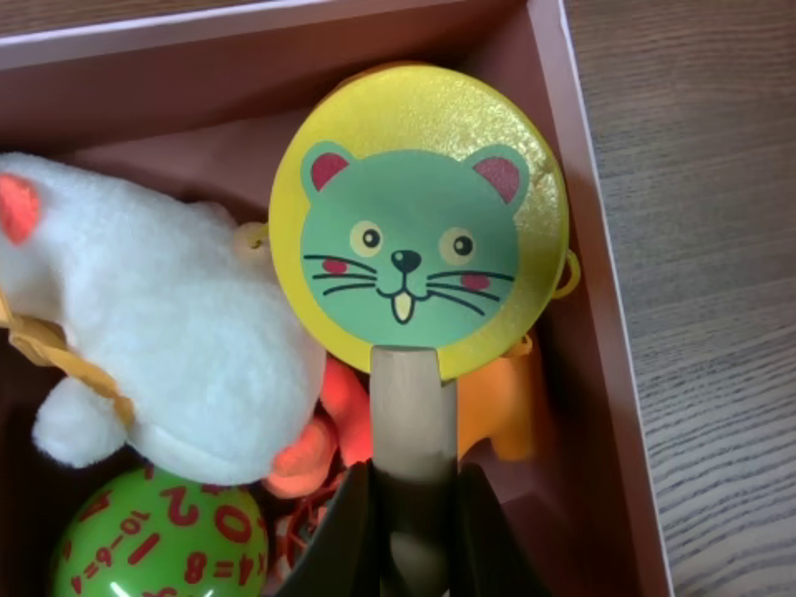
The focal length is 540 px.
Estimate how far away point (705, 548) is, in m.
0.282
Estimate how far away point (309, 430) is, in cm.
16.6
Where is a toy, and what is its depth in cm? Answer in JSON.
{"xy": [111, 262], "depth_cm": 14.5}
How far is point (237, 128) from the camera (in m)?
0.203
